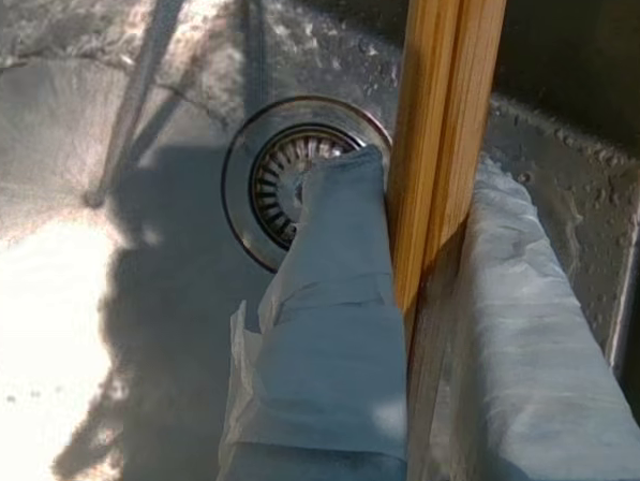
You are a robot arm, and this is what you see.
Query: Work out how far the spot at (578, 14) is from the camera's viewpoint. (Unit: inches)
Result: 15.1 in.
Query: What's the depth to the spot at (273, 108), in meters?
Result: 0.447 m.
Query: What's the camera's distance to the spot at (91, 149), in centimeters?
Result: 41.3 cm.
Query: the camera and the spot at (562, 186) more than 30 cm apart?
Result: Yes.
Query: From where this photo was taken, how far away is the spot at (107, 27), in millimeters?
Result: 423 mm.
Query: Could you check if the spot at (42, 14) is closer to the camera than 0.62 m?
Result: Yes.
